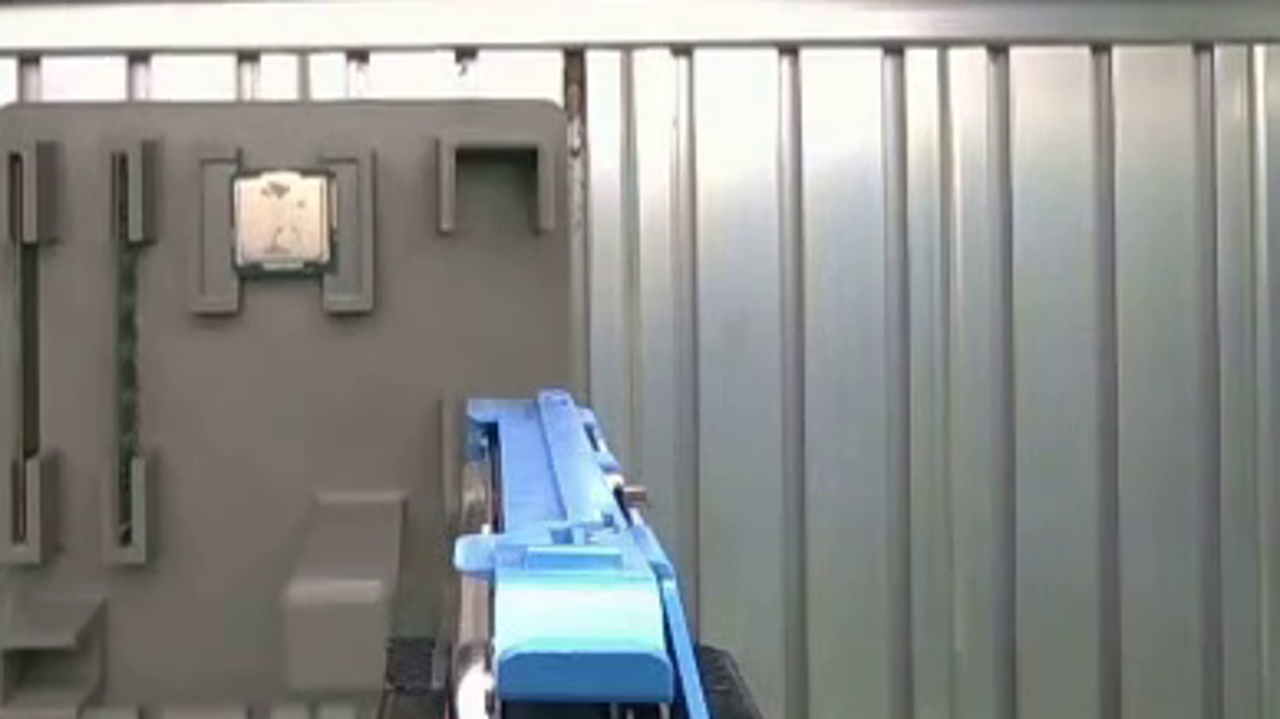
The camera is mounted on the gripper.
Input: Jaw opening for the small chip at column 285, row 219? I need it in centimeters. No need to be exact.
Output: 3cm
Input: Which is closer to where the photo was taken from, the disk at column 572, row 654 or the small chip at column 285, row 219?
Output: the disk
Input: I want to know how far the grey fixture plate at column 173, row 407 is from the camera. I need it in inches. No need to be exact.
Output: 18in
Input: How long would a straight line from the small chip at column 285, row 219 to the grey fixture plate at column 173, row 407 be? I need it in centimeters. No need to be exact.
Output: 8cm
